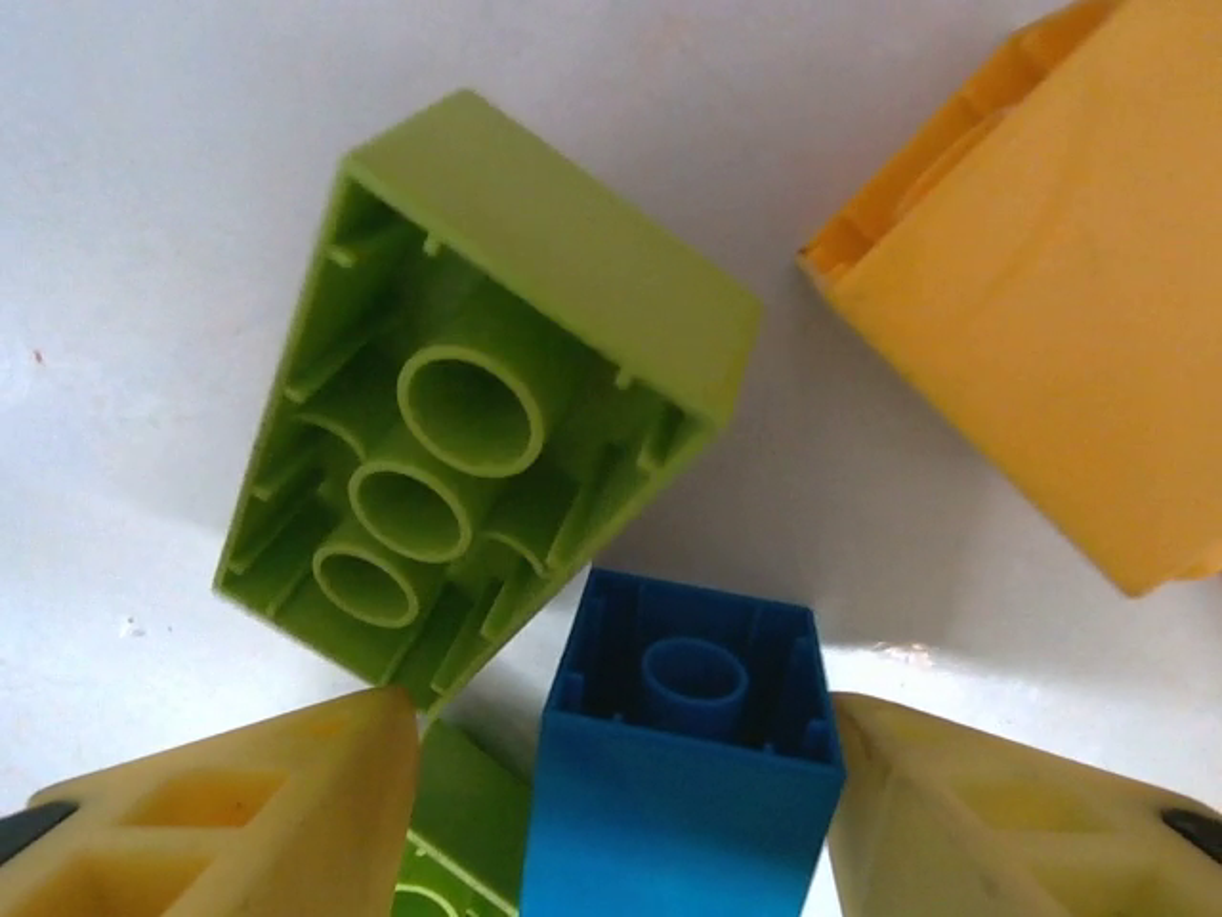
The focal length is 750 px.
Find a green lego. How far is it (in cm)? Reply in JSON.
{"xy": [510, 358], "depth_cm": 7.0}
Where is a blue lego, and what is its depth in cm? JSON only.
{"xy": [690, 772], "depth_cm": 7.6}
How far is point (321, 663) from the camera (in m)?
0.119
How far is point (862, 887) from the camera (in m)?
0.078
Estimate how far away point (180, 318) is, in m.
0.101
